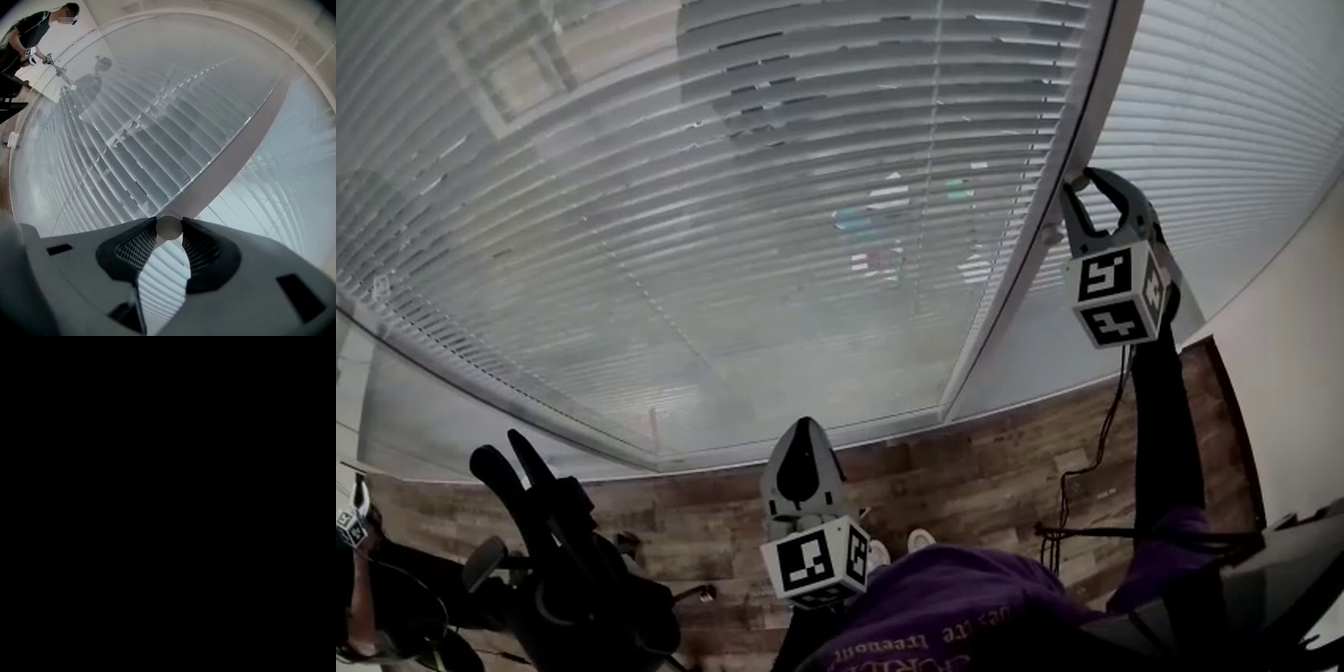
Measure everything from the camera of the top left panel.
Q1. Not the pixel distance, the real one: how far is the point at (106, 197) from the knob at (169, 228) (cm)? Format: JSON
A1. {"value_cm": 12.4}

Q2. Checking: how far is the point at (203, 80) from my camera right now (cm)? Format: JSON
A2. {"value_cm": 17.4}

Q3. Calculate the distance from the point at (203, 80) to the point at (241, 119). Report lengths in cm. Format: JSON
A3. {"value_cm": 12.4}

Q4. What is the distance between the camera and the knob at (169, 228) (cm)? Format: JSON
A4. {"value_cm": 10.7}

